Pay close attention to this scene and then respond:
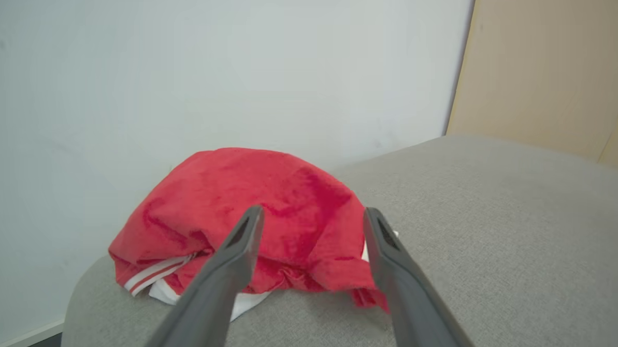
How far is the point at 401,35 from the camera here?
79.5 centimetres

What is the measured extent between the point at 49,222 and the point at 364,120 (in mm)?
814

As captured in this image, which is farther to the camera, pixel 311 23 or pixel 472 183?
pixel 311 23

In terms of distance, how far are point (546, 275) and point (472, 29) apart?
89.7cm

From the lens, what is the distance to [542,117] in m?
0.743

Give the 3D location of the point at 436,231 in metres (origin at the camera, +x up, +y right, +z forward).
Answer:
(-0.071, 0.154, 0.295)

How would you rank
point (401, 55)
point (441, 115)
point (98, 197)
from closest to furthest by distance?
1. point (98, 197)
2. point (401, 55)
3. point (441, 115)

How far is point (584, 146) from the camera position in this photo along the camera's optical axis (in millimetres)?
661

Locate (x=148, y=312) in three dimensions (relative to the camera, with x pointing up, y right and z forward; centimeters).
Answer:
(-12.9, -15.0, 22.2)

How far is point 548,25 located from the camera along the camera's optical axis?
2.268 ft

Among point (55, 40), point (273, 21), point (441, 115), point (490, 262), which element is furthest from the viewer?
point (441, 115)

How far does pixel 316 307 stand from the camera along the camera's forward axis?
21.0 cm

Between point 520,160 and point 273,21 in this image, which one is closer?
point 520,160

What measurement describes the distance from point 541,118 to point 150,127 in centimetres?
105.6

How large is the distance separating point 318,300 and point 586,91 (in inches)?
36.62

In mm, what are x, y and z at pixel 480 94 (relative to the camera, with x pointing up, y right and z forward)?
(275, 592, 870)

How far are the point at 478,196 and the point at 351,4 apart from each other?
0.568 meters

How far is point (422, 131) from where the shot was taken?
105.6 cm

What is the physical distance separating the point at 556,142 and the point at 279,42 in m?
0.838

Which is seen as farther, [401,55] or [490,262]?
[401,55]

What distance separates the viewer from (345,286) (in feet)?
0.540

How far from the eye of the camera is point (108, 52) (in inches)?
17.57

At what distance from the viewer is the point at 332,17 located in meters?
0.653
